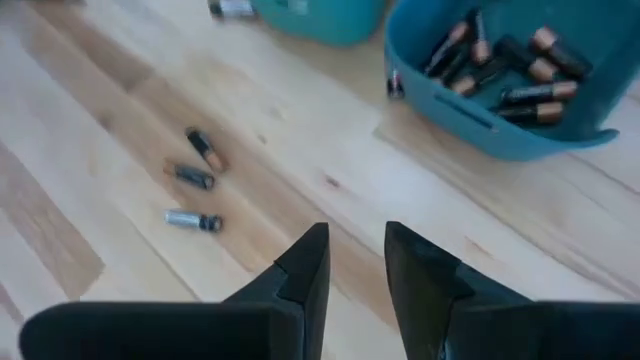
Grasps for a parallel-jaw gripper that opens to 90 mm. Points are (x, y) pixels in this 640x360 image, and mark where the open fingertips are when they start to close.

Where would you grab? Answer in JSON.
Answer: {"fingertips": [[191, 239], [200, 201]]}

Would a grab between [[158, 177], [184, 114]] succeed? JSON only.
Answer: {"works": false, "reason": "misses"}

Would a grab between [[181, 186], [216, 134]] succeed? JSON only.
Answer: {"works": true}

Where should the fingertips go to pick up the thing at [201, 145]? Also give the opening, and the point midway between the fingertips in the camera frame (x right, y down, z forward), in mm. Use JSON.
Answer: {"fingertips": [[185, 192], [220, 131]], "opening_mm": 65, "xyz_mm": [-112, -20, 297]}

